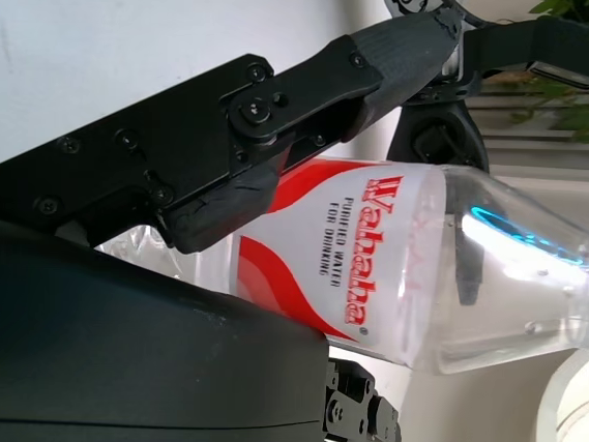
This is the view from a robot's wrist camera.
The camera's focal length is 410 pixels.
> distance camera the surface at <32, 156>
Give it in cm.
6.5 cm
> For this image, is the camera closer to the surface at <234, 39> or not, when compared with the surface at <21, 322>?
no
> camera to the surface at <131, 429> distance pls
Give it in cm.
5.8 cm
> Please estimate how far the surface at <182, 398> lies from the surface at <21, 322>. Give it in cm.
2.6 cm
